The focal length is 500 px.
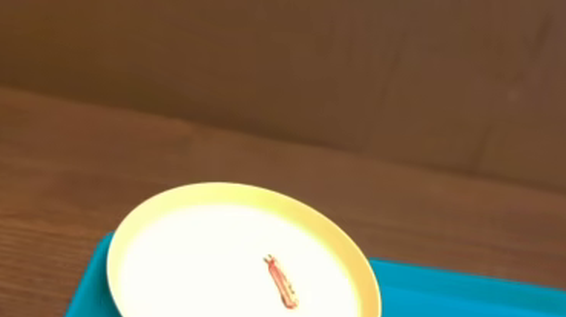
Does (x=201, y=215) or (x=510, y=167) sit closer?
(x=201, y=215)

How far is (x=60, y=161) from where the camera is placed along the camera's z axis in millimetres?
458

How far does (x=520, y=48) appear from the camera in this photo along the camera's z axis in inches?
22.83

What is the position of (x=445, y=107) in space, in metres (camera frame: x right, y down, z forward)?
(0.187, -0.058, 0.611)

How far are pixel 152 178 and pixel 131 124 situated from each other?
0.119 m

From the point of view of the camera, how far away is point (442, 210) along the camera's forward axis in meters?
0.543

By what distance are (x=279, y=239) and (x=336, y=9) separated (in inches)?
11.10

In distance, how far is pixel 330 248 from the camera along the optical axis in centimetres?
38.4

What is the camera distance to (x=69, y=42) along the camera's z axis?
586mm

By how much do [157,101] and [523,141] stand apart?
1.473ft

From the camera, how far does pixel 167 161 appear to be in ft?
1.648

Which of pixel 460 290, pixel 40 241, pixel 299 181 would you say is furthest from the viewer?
pixel 299 181

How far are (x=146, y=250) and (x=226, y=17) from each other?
1.026ft

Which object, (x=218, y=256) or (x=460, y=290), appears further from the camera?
(x=460, y=290)

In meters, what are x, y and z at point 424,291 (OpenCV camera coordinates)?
(0.111, 0.106, 0.403)

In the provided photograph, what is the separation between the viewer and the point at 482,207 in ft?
1.878

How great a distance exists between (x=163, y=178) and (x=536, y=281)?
352mm

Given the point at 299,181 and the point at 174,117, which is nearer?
the point at 299,181

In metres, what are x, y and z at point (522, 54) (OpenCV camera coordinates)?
(0.259, -0.113, 0.583)

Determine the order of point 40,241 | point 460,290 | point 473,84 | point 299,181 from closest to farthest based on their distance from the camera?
point 40,241, point 460,290, point 299,181, point 473,84

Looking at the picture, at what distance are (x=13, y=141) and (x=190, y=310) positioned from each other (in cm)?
28.3

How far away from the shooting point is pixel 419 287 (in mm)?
405

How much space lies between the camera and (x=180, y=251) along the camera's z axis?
0.356m
